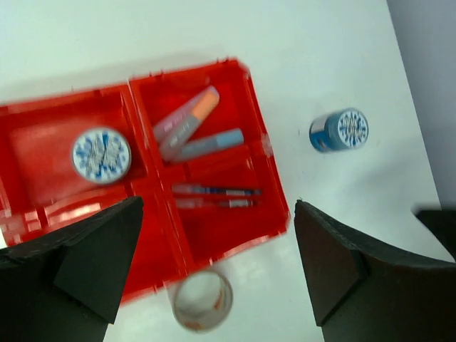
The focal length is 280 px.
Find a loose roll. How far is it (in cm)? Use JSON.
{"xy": [340, 130], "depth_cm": 42.3}
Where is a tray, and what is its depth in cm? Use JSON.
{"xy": [43, 149], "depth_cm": 35.3}
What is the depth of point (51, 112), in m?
0.315
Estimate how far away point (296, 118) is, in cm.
47.9
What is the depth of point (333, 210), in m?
0.499
